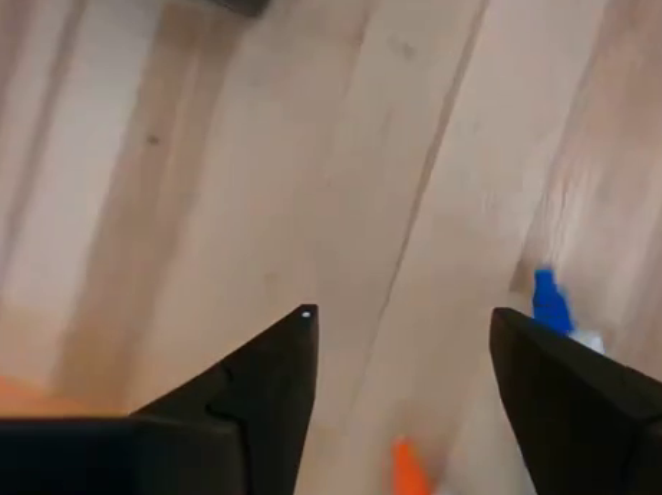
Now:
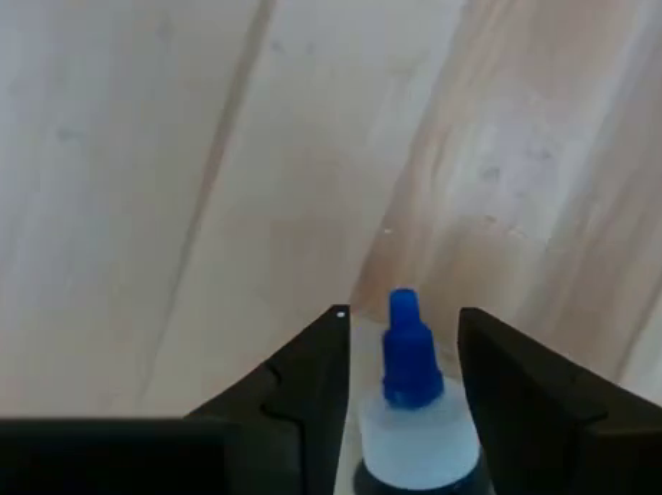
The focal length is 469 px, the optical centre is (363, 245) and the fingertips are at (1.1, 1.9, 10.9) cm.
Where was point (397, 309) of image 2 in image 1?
[544, 285]
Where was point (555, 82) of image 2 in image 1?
[643, 133]
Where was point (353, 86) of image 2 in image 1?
[506, 147]
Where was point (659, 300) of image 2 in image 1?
out of view
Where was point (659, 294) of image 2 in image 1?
out of view
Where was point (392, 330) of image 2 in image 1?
[536, 297]
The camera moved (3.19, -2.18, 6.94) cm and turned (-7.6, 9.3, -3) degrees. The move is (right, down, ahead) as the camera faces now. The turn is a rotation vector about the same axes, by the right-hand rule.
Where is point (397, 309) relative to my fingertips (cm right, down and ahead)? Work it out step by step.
Match in image 1: (544, 285)
Lens distortion: small
With the camera's turn undone = (544, 285) rotated by (7.6, -9.3, 3) degrees = (460, 229)
Parallax in y = 229 - 309 = -80 px
Pixels from centre = 229 - 245 = -16 px
Depth = (focal length * move down - pixels from centre * move ahead) / parallax = (469 * (-2.18) - (-16) * 6.94) / (-80) = (-1022.42 - (-111.04)) / (-80) = -911.38 / (-80) = 11.4 cm
Right of the camera = (x - centre x) * depth / focal length = (397 - 363) * 11.4 / 469 = 0.8 cm
Down from the camera = (y - centre y) * depth / focal length = (309 - 245) * 11.4 / 469 = 1.6 cm
From the fingertips = (right, down, depth) - fingertips = (0.8, 1.6, 11.4) - (1.1, 1.9, 10.9) = (-0.3, -0.3, 0.5) cm
Between the fingers? maybe
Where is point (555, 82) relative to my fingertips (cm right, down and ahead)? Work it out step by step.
Match in image 1: (643, 133)
Lens distortion: small
With the camera's turn undone = (643, 133) rotated by (7.6, -9.3, 3) degrees = (563, 89)
Parallax in x = 563 - 555 = 8 px, too small to triangulate
Estimated depth ~ 12.0 cm
Right of the camera = (x - centre x) * depth / focal length = (555 - 363) * 12.0 / 469 = 4.9 cm
Down from the camera = (y - centre y) * depth / focal length = (82 - 245) * 12.0 / 469 = -4.2 cm
From the fingertips = (right, down, depth) - fingertips = (4.9, -4.2, 12.0) - (1.1, 1.9, 10.9) = (3.8, -6.1, 1.1) cm
Between the fingers? no
